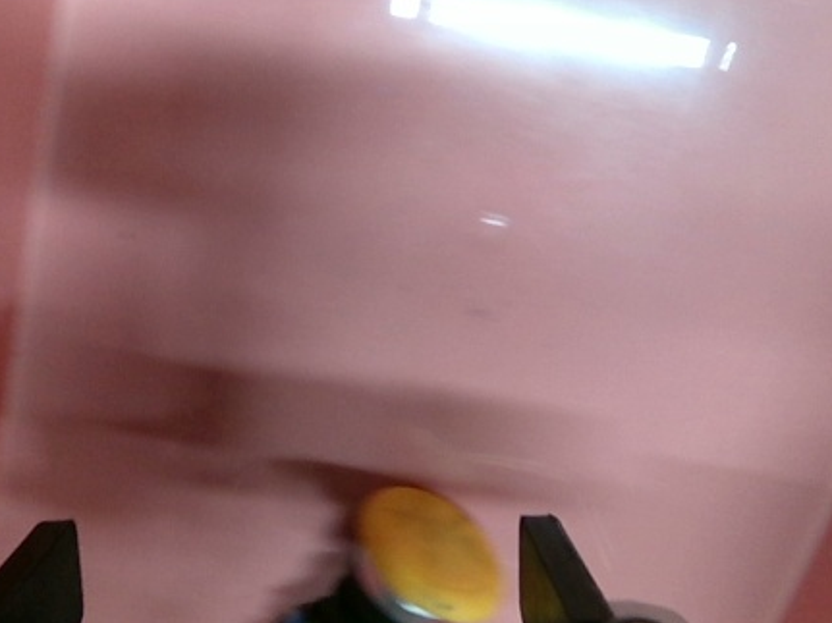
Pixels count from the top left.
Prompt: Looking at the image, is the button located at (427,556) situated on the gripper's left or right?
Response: right

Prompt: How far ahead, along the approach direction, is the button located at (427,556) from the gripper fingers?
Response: approximately 1.6 cm

